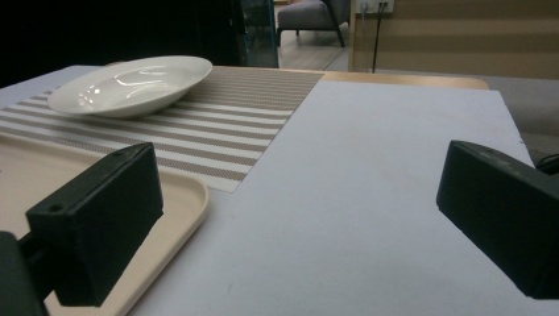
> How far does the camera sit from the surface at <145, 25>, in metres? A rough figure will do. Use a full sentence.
In this image, the depth of the surface at <145, 25> is roughly 1.12 m.
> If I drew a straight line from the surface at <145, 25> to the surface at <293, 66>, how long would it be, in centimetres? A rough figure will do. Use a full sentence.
A straight line from the surface at <145, 25> to the surface at <293, 66> would be 184 cm long.
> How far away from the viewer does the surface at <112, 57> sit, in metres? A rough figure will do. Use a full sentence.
The camera sees the surface at <112, 57> at a depth of 1.01 m.
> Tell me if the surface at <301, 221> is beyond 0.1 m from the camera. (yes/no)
Yes.
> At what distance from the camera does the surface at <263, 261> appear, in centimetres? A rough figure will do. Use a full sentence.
The range from the camera to the surface at <263, 261> is 18 cm.
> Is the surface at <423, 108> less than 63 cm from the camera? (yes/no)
Yes.
